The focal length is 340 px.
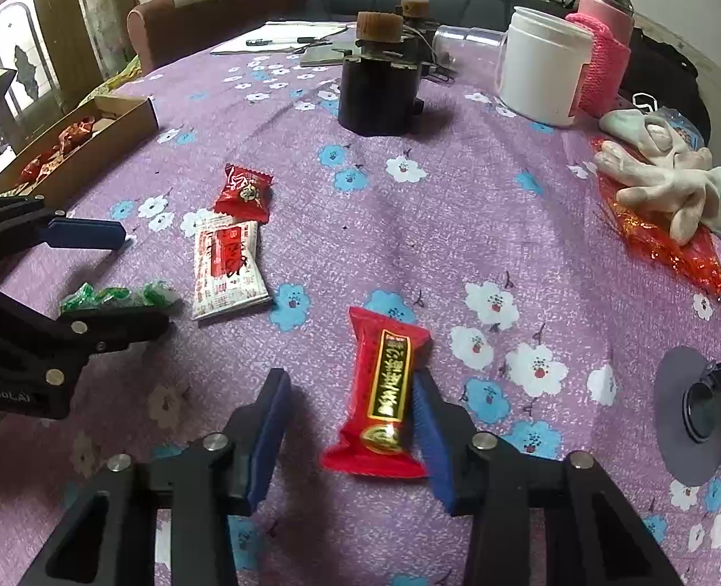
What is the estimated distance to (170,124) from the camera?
270 millimetres

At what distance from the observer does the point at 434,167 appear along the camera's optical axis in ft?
0.664

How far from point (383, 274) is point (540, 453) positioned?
0.347 ft

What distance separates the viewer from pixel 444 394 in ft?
0.410

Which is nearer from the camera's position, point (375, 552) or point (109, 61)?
point (375, 552)

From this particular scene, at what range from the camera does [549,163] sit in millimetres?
207

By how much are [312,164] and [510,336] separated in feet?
0.527

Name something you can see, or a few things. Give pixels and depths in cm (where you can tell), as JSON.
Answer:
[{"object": "stand", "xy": [690, 413]}, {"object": "purple flowered tablecloth", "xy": [461, 226], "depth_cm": 17.5}, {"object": "red snack bar", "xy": [386, 394], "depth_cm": 11.5}]

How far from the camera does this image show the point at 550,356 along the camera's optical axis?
0.416ft

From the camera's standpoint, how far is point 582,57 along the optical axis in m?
0.190

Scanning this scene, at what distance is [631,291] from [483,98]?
23.5 centimetres

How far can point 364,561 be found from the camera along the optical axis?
89mm

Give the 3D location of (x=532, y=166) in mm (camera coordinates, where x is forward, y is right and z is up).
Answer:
(192, 115, 84)

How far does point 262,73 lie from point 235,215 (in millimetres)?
288

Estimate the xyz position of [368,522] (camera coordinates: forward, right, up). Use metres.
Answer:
(0.098, 0.004, -0.081)

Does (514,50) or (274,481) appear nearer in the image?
(274,481)

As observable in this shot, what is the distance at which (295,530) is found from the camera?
0.096 m

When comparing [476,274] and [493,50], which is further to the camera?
[493,50]
